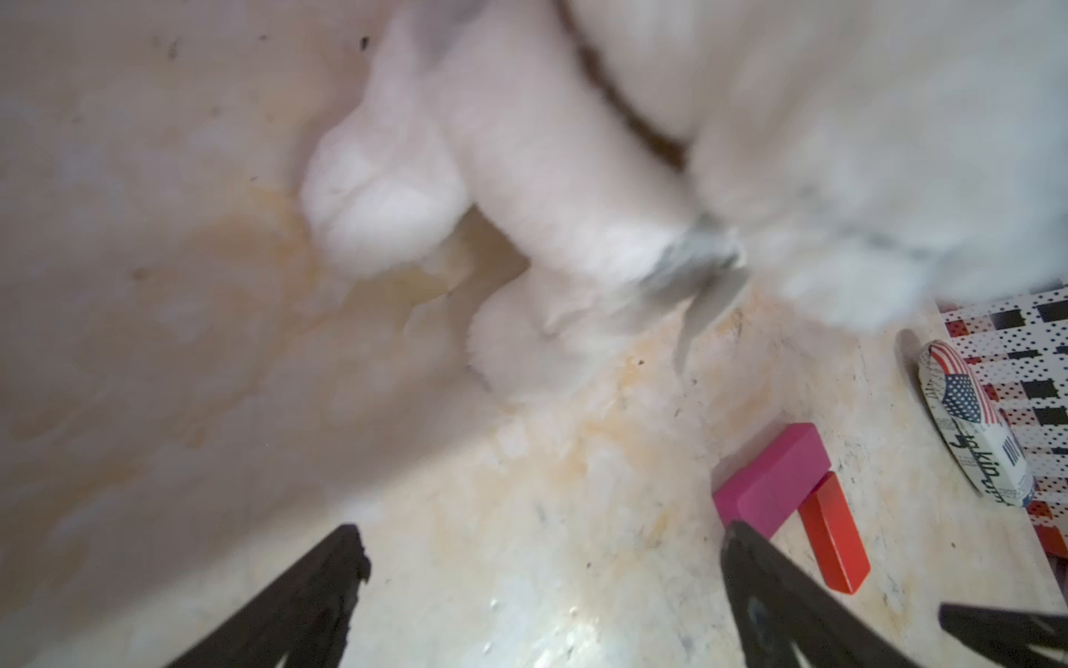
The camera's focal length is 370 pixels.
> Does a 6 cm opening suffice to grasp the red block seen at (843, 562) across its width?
yes
